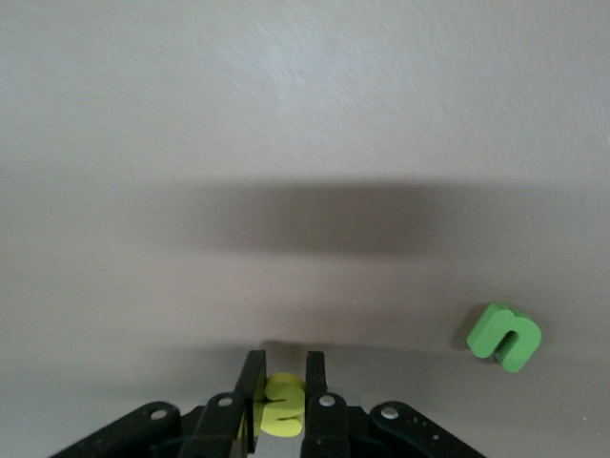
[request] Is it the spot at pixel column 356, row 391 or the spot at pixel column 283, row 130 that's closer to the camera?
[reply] spot at pixel column 283, row 130
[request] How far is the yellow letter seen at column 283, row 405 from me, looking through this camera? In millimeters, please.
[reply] 148
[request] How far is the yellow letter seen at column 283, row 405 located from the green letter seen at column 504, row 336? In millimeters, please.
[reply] 100
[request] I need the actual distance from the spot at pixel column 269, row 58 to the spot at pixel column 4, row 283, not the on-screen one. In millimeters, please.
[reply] 159
